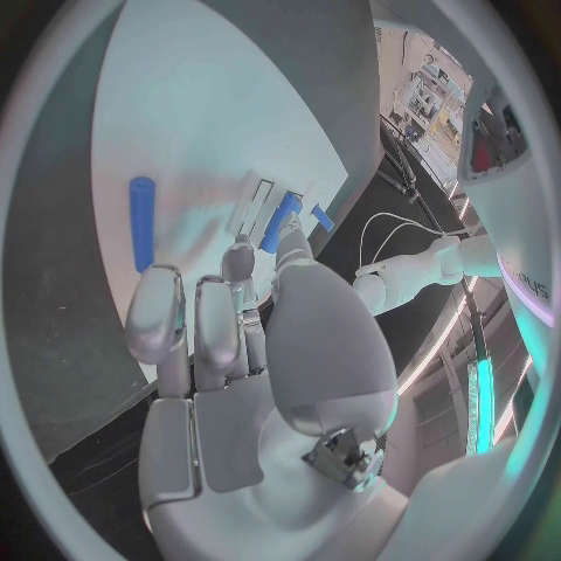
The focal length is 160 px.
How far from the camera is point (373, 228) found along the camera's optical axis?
2.178 feet

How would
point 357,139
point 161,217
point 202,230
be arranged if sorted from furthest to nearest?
point 357,139, point 202,230, point 161,217

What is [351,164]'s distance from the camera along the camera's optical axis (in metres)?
0.276

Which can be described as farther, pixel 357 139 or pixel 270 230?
pixel 357 139

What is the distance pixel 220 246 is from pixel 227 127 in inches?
3.75

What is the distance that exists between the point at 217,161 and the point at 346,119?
7.47 inches

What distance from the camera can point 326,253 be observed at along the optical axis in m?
0.794

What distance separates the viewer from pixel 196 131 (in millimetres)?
69

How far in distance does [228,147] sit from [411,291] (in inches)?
18.11

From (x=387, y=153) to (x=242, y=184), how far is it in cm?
78.0

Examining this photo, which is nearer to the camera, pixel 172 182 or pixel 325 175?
pixel 172 182

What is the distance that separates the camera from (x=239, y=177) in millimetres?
115

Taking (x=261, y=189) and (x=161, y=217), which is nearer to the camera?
(x=161, y=217)

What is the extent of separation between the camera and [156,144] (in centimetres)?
5.7

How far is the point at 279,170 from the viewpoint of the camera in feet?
0.477

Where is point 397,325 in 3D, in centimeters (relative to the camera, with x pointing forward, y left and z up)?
(86.4, -83.5, -24.6)

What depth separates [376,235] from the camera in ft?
2.208

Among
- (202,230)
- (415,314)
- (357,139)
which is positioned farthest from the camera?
(415,314)

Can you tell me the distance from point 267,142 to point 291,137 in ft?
0.102

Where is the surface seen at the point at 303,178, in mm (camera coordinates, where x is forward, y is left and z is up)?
(186, -36, 105)

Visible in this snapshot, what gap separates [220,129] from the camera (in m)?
0.078

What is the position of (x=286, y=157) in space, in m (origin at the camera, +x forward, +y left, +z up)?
(0.139, -0.012, 0.098)

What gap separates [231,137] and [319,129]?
0.367 ft
